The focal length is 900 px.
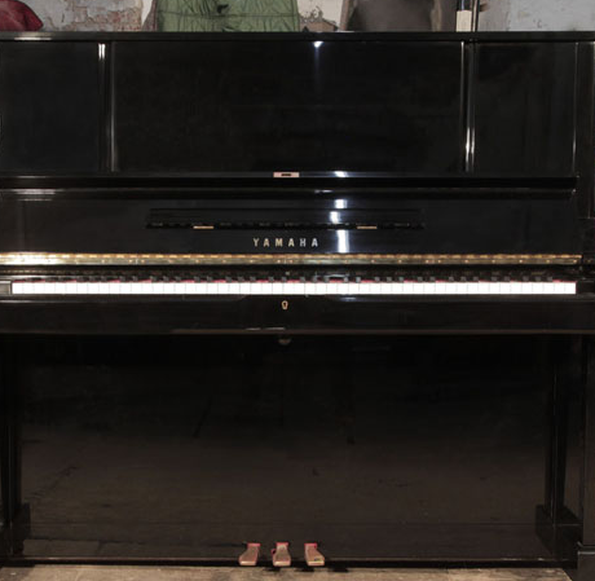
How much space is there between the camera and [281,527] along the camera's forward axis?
102 inches

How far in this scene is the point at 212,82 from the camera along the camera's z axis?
2.53 metres

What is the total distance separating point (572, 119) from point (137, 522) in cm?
167

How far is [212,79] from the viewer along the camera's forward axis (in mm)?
2532

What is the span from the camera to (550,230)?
7.76ft

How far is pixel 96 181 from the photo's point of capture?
2416 millimetres

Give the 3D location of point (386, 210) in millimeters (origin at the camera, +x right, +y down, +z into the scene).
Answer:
(235, -213, 2393)

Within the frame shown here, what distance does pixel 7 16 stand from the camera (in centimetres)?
482

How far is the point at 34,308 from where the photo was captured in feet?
7.23

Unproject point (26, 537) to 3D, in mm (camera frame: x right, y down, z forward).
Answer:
(-781, 712, 2557)

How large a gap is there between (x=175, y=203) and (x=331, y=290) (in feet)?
1.65

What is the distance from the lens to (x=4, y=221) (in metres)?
2.34

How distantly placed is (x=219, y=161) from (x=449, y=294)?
753 mm

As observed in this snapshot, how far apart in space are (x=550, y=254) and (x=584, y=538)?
2.56ft

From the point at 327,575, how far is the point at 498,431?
0.64 metres

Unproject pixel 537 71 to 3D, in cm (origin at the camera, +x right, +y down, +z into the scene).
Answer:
(66, -60, 250)

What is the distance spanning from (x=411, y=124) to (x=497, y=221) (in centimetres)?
38

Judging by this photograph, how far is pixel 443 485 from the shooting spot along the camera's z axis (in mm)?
2569
